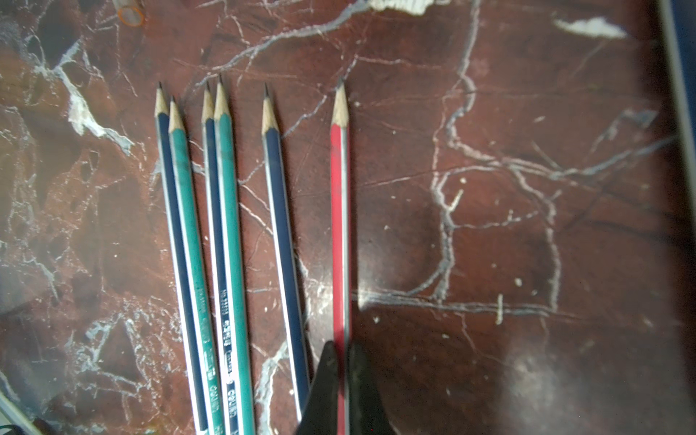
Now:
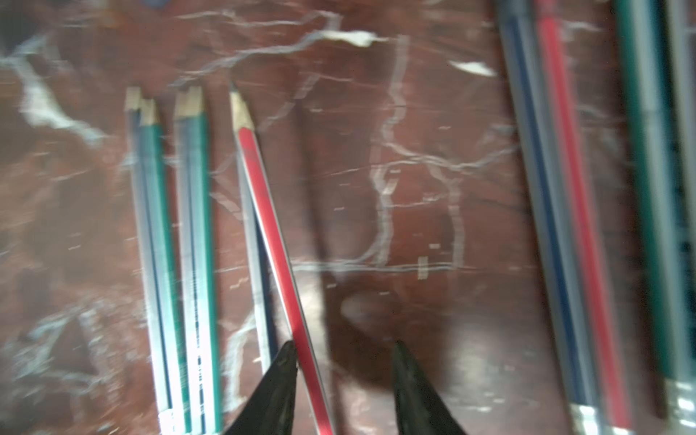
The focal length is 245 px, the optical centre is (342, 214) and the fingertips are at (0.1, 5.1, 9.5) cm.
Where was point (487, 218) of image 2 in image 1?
[606, 249]
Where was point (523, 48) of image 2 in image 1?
out of view
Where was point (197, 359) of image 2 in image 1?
[229, 383]
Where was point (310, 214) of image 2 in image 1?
[350, 233]
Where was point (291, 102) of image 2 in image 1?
[327, 95]
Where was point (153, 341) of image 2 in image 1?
[188, 356]
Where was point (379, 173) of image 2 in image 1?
[443, 182]
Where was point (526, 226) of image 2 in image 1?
[672, 263]
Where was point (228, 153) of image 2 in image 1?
[258, 159]
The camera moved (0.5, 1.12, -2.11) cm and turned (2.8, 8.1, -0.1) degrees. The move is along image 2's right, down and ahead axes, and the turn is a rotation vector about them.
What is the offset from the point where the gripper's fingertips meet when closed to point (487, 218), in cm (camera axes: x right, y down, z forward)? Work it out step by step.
In image 1: (606, 249)
Lens distortion: small
Corrected for the turn = (606, 249) rotated by (-2.8, -8.1, 0.1) degrees = (542, 257)
Disparity in x = 542 - 487 = 55 px
Pixels from centre = 542 - 342 = 200 px
Depth = (focal length · move right - pixels from centre · move ahead) / disparity = (245 · 0.5 - 200 · (-2.11)) / 55 = (122.5 - (-422)) / 55 = 544.5 / 55 = 9.9 cm
Right of the camera = (x - centre x) · depth / focal length = (487 - 342) · 9.9 / 245 = 5.9 cm
Down from the camera = (y - centre y) · depth / focal length = (218 - 214) · 9.9 / 245 = 0.2 cm
From the fingertips = (right, down, depth) - fingertips = (5.9, 0.2, 9.9) - (0.1, 5.1, 9.5) = (5.8, -4.9, 0.4) cm
Between the fingers? no
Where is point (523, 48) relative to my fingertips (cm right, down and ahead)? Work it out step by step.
In image 1: out of view, so can't triangulate
Depth by eye ≈ 8.9 cm
Right of the camera ≈ 6.6 cm
Down from the camera ≈ -5.6 cm
From the fingertips = (right, down, depth) - fingertips = (6.6, -5.6, 8.9) - (0.1, 5.1, 9.5) = (6.5, -10.7, -0.6) cm
Between the fingers? no
